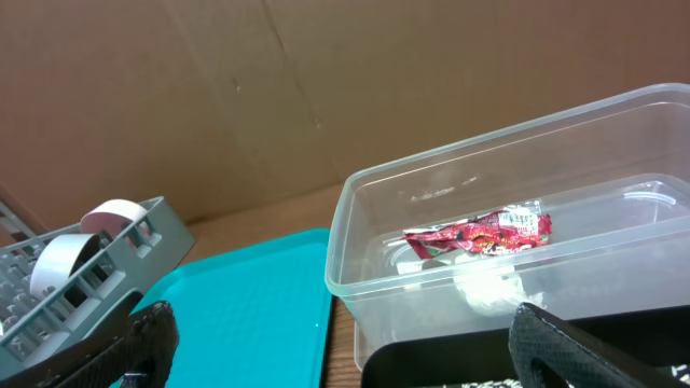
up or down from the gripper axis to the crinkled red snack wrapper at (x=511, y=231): Down.
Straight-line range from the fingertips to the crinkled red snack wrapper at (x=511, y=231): 26.7 centimeters.
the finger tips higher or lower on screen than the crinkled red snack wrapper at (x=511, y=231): Lower.
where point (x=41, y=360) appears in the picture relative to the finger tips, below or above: Below.
